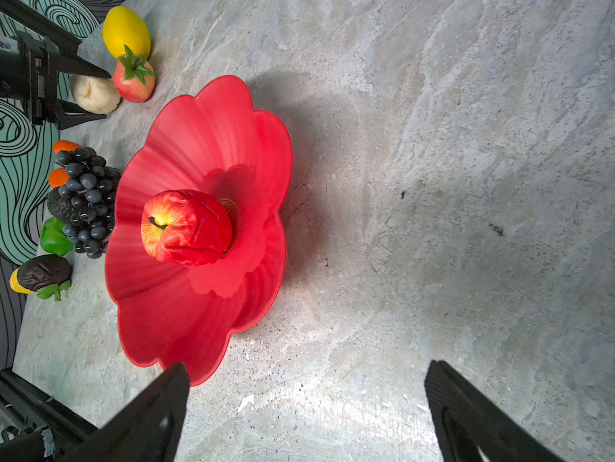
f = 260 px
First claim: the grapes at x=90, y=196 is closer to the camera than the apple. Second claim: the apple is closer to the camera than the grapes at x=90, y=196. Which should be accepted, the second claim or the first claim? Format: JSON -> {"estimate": "the second claim"}
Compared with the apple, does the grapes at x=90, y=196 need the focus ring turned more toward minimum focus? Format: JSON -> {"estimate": "no"}
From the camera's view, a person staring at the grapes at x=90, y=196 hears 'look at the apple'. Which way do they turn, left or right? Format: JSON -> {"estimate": "right"}
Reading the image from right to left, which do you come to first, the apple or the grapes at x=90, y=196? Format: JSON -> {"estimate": "the apple"}
